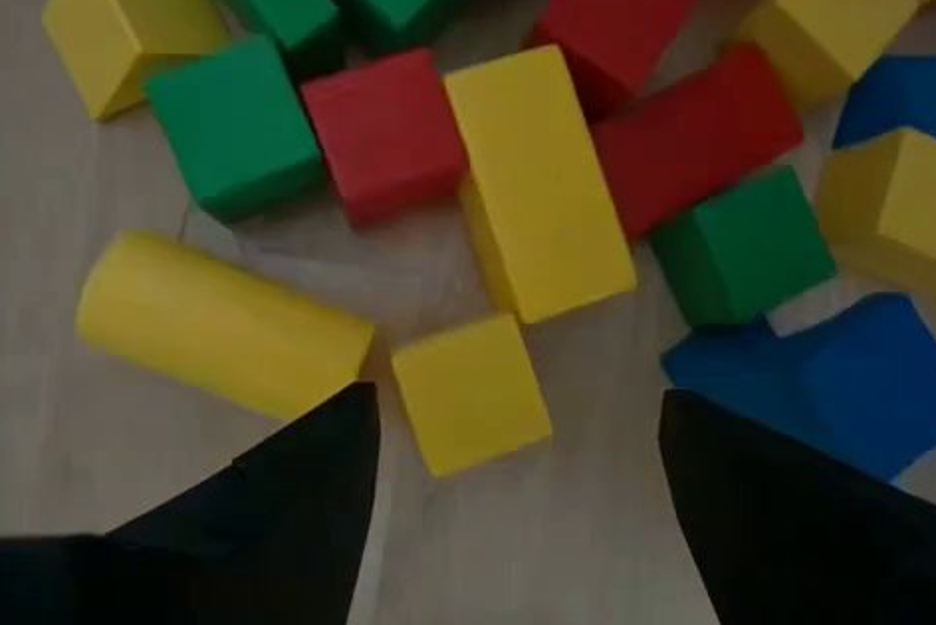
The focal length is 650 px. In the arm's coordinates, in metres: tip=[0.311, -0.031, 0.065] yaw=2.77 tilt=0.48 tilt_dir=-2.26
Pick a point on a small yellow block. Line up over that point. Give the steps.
Small yellow block: at (468, 393)
Going straight down, the gripper lands at: (481, 400)
Offset right in the image: about -0.003 m
Offset up in the image: about 0.002 m
Image right, in the arm's axes = (cos(yaw), sin(yaw)) = (cos(2.77), sin(2.77)) = (-0.932, 0.363)
Image up, in the arm's axes = (-sin(yaw), cos(yaw)) = (-0.363, -0.932)
Move = offset right * image right + offset up * image up = -0.003 * (-0.932, 0.363) + 0.002 * (-0.363, -0.932) = (0.002, -0.003) m
Target = tip + move = (0.311, -0.031) + (0.002, -0.003) = (0.313, -0.034) m
Distance to move = sqrt(0.002^2 + (-0.003)^2) = 0.004 m
Lined up already (within 0.02 m)? 0.004 < 0.02, so yes
